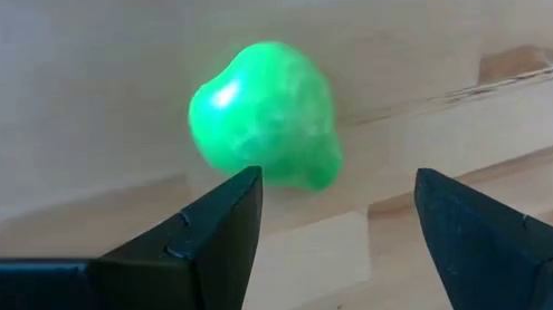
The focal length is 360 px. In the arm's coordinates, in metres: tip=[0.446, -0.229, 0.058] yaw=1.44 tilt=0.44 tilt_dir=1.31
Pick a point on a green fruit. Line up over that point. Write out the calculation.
Green fruit: at (260, 115)
Going straight down, the gripper lands at: (315, 163)
Error right in the image ~ -0.019 m
Error up in the image ~ 0.021 m
Image right, in the arm's axes = (cos(yaw), sin(yaw)) = (cos(1.44), sin(1.44)) = (0.130, 0.991)
Image up, in the arm's axes = (-sin(yaw), cos(yaw)) = (-0.991, 0.130)
Move = error right * image right + error up * image up = -0.019 * (0.130, 0.991) + 0.021 * (-0.991, 0.130) = (-0.023, -0.016) m
Goal = tip + move = (0.446, -0.229) + (-0.023, -0.016) = (0.423, -0.245) m
Distance to move = sqrt((-0.023)**2 + (-0.016)**2) = 0.028 m
Already lined up (within 0.02 m)? 0.028 >= 0.02, so no
